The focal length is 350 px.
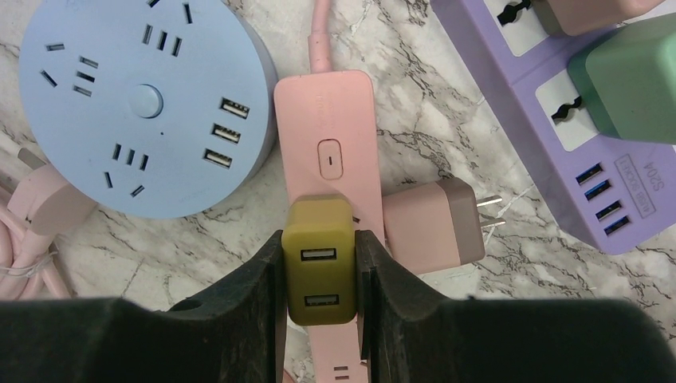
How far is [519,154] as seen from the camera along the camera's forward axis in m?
0.183

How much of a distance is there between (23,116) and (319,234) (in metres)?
0.177

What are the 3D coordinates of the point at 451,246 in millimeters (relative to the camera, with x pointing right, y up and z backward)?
(54, -26, -169)

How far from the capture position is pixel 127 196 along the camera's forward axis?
16.0 centimetres

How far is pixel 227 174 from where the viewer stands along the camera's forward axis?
6.20 inches

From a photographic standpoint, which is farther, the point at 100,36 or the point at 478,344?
the point at 100,36

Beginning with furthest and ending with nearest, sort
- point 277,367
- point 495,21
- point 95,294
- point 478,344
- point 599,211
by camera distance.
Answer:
point 95,294, point 599,211, point 495,21, point 277,367, point 478,344

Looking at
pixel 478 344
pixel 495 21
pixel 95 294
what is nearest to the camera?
pixel 478 344

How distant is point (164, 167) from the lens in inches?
6.16

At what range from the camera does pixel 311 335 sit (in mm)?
181

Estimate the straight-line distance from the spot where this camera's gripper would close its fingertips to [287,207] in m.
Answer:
0.049

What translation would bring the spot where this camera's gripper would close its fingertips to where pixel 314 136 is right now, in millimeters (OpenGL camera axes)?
(-5, 44, -5)

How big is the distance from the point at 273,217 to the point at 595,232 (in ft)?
0.535

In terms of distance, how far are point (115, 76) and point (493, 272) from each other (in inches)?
8.59

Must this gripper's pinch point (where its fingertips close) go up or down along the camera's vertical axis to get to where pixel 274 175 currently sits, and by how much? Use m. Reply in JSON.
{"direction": "up", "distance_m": 0.028}

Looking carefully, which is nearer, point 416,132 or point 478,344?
point 478,344

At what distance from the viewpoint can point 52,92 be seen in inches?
5.81

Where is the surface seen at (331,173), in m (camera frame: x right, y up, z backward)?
(-0.004, 0.009, -0.158)

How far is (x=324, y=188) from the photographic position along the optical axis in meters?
0.160

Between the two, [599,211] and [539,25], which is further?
[599,211]

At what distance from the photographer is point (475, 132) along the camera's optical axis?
0.598 ft

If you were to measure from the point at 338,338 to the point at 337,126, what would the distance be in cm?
11.0

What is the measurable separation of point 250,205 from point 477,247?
12.1 cm

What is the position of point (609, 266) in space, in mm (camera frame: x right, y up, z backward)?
(160, -43, -203)

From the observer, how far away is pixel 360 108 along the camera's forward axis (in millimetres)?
152

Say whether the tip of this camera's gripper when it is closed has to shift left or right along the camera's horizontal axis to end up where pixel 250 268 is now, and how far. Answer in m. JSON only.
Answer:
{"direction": "left", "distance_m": 0.019}

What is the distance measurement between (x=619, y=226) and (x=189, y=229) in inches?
8.81
